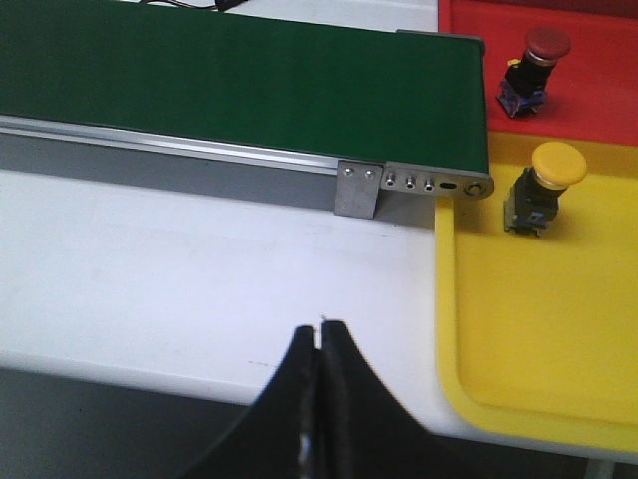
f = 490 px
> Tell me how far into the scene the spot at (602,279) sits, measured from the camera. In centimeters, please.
It's about 38.1 centimeters away.
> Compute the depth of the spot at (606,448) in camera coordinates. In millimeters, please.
Approximately 286 millimeters.
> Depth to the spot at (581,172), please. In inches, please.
Estimated at 13.4 inches.
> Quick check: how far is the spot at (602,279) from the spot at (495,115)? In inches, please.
They're about 7.2 inches apart.
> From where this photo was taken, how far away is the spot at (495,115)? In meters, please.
0.476 meters or so.
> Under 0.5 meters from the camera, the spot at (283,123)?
Yes
